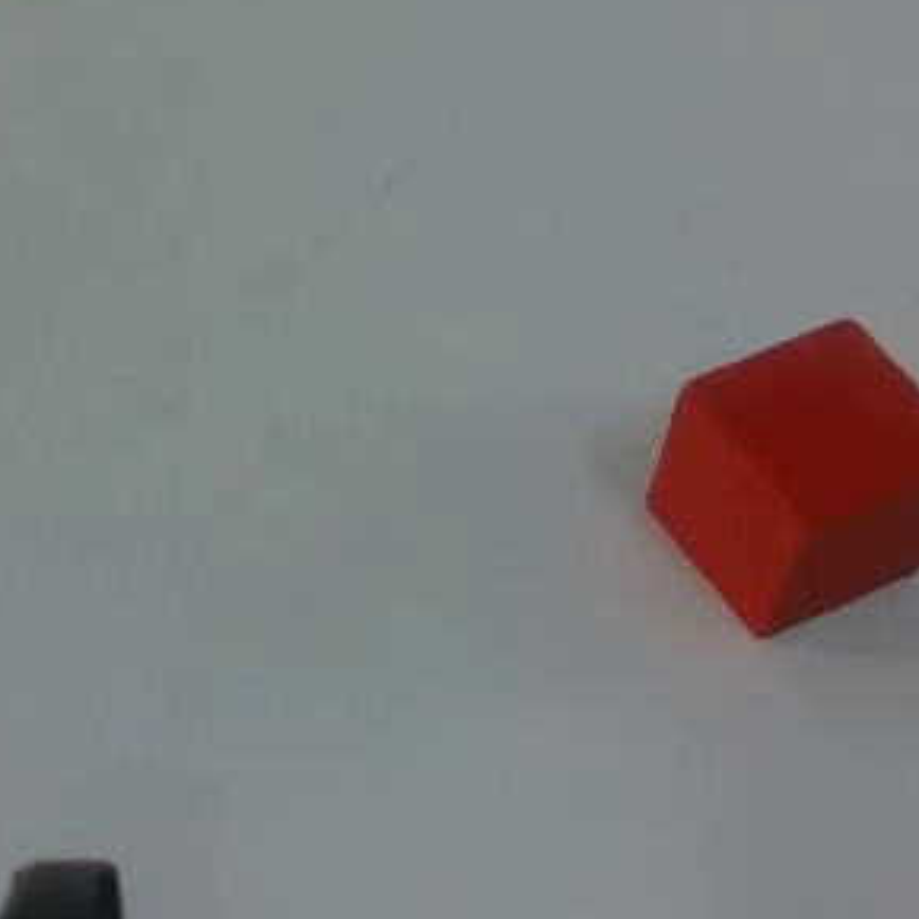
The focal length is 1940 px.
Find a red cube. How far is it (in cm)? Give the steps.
Pixel: (809, 472)
Edge pixels: (704, 574), (904, 374)
Span in the image = √((904 − 704)² + (574 − 374)²) = 283 px
Real span ≈ 6.6 cm
Distance from the camera = focal length × real span ÷ span in the image = 1940 × 6.6 ÷ 283 = 45.2 cm
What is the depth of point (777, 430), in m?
0.452
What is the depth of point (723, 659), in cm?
47.1
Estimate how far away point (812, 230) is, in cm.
56.7
